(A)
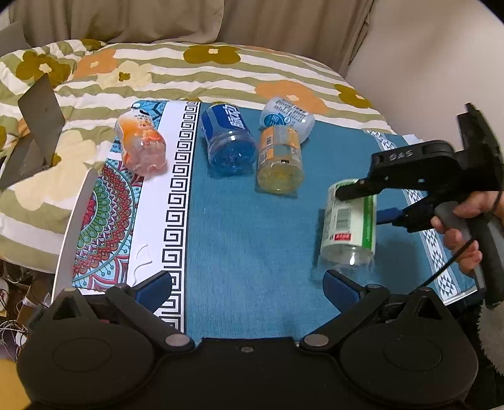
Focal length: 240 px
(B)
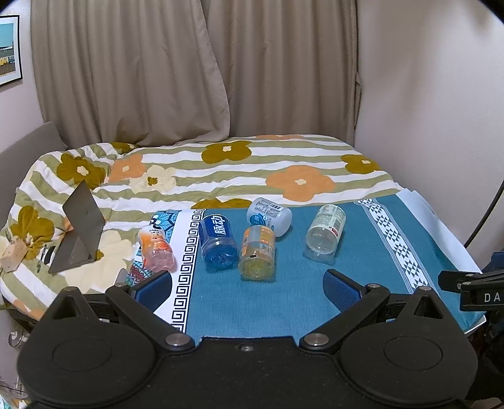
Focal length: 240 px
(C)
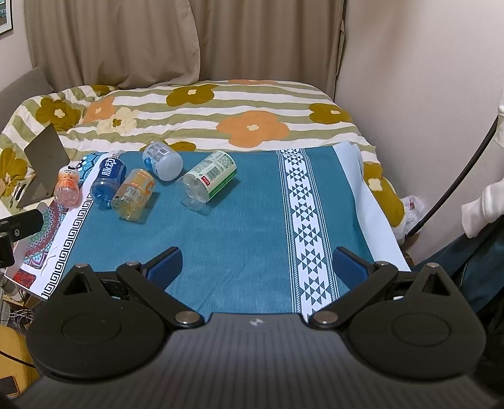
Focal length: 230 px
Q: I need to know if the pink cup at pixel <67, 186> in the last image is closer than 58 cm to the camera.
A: yes
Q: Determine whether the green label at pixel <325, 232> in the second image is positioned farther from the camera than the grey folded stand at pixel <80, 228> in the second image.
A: no
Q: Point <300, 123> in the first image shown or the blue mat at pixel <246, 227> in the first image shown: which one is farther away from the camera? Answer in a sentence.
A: Of point <300, 123> in the first image shown and the blue mat at pixel <246, 227> in the first image shown, the camera is farther from point <300, 123> in the first image shown.
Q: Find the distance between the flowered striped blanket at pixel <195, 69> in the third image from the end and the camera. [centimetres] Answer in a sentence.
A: As far as I can tell, the flowered striped blanket at pixel <195, 69> in the third image from the end is 80.0 cm from the camera.
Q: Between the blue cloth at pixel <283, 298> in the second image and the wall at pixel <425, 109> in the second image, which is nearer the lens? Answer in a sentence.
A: From the camera's viewpoint, the closer of the wall at pixel <425, 109> in the second image and the blue cloth at pixel <283, 298> in the second image is the blue cloth.
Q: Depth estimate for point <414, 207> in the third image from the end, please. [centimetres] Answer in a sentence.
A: The distance between the lens and point <414, 207> in the third image from the end is 21.9 cm.
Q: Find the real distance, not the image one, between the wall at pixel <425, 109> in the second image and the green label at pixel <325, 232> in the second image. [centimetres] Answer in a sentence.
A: The segment joining the wall at pixel <425, 109> in the second image and the green label at pixel <325, 232> in the second image has a length of 93.1 cm.
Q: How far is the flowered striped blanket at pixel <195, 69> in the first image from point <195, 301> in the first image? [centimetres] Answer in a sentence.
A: The segment joining the flowered striped blanket at pixel <195, 69> in the first image and point <195, 301> in the first image has a length of 91.4 cm.
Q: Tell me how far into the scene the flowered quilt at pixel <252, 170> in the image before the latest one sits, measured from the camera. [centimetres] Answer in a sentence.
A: The flowered quilt at pixel <252, 170> in the image before the latest one appears at a camera distance of 105.0 cm.
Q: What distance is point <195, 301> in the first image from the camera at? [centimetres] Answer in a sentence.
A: The z-distance from the camera to point <195, 301> in the first image is 22.3 cm.
